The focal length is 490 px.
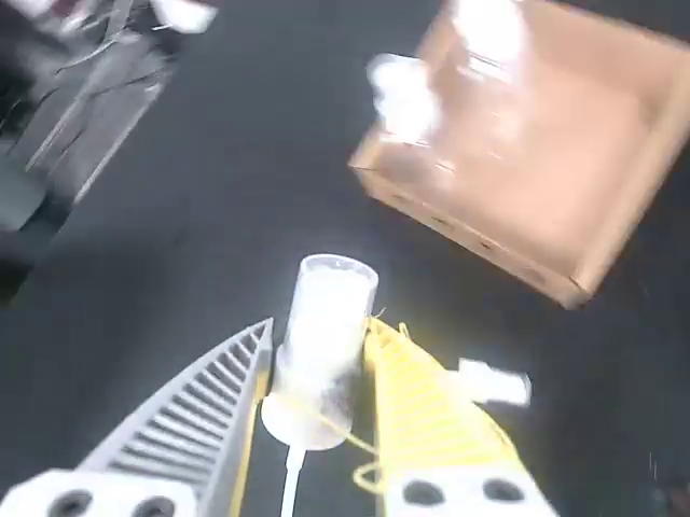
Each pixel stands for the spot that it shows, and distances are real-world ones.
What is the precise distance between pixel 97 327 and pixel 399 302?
0.860ft

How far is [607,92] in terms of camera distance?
13.69 inches

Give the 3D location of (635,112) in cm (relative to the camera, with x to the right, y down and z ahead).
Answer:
(21.0, -9.8, 34.1)

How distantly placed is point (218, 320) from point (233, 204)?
0.10 m

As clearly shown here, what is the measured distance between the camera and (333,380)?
0.404 ft

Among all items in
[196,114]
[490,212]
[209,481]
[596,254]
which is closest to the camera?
[209,481]

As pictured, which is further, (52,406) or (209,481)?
(52,406)

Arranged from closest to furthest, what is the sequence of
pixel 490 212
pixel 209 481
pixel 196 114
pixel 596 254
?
pixel 209 481, pixel 596 254, pixel 490 212, pixel 196 114

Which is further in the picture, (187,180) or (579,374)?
(187,180)

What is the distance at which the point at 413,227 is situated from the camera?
36.2cm

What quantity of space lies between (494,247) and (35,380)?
396 mm

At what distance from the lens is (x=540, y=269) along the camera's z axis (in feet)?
0.96

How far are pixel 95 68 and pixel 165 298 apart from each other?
1664 mm

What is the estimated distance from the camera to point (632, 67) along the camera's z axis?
1.047 feet

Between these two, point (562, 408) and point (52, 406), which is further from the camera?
point (52, 406)

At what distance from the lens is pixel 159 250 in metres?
0.43

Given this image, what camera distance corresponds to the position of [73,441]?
39.7cm

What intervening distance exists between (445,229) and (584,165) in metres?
0.10

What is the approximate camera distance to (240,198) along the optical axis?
417 mm

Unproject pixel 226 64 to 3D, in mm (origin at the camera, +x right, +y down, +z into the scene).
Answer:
(-99, -180, 464)

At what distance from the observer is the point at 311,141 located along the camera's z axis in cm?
41.2

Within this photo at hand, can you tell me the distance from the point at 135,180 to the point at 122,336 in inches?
5.74

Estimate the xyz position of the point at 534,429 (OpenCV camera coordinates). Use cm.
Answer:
(12.4, 10.7, 30.2)
